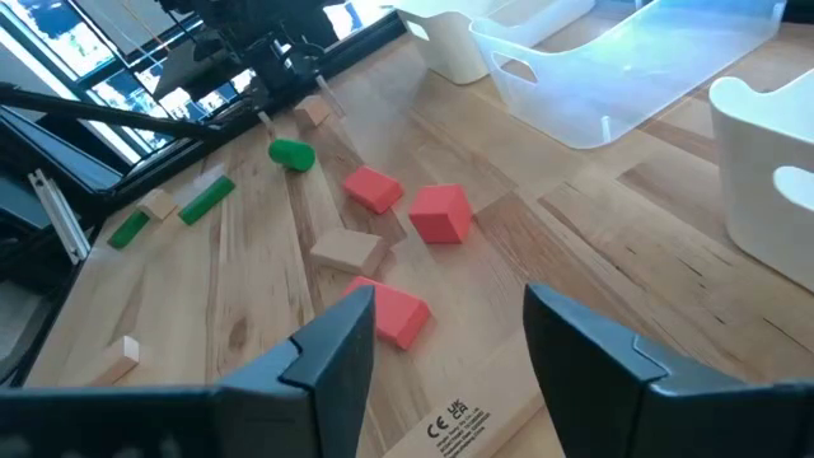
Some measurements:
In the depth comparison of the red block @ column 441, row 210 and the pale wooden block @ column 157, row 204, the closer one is the red block.
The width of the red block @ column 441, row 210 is 4.4 cm.
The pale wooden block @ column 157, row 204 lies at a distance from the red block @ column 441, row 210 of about 45.4 cm.
